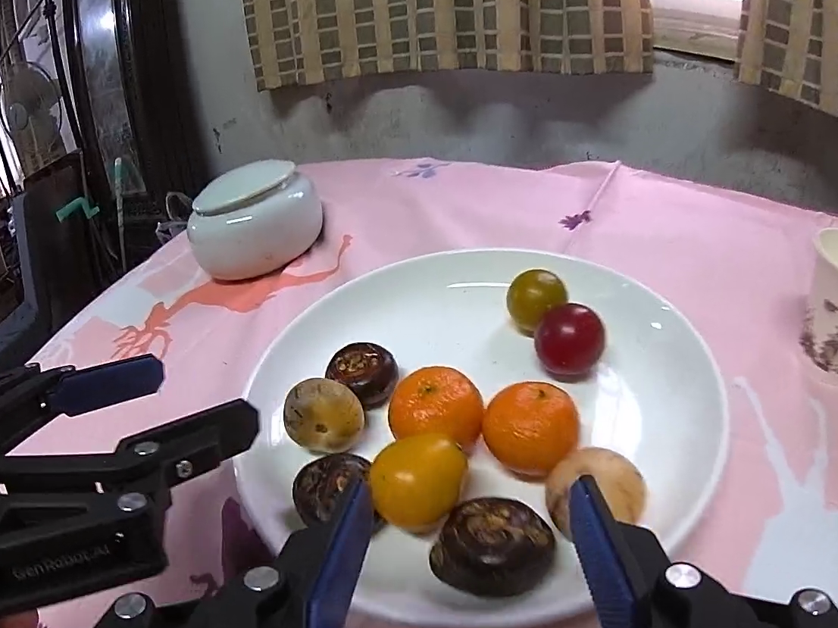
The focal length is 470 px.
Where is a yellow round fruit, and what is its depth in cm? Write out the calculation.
Pixel: (417, 478)
Endpoints: (386, 447), (449, 510)
Size in pixels = √((449 - 386)² + (510 - 447)²) = 89 px
True size ≈ 3.7 cm
Depth = focal length · true size / size in pixels = 470 · 3.7 / 89 = 19.5 cm
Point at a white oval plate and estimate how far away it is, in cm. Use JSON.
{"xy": [653, 399], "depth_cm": 24.1}
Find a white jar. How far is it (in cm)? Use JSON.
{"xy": [257, 215], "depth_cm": 36.0}
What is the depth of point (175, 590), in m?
0.183
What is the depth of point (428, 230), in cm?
39.3
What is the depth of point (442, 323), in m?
0.306
